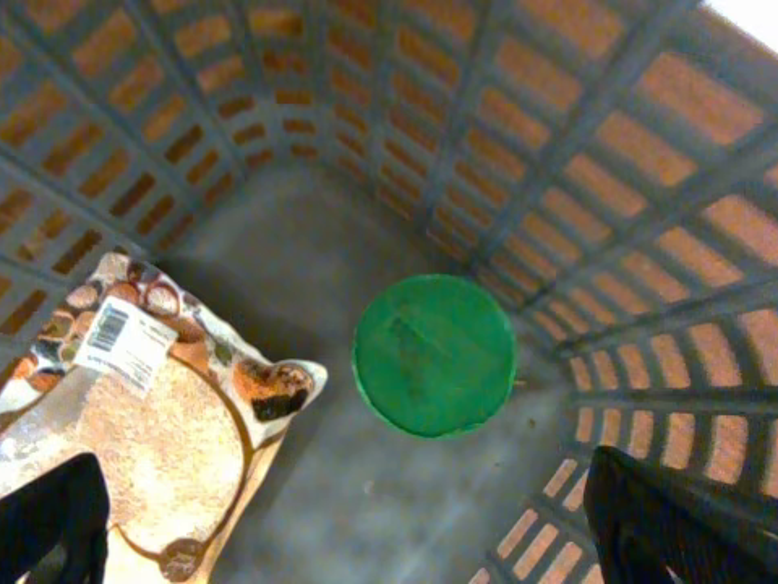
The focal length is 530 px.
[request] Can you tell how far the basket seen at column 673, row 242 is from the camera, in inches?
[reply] 6.0 inches
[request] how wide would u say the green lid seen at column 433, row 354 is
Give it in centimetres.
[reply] 6.5 centimetres
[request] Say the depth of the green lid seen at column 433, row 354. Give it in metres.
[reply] 0.209 metres
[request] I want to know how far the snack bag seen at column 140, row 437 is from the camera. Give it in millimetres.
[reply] 274 millimetres
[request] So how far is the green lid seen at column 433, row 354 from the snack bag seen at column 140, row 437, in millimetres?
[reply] 165 millimetres
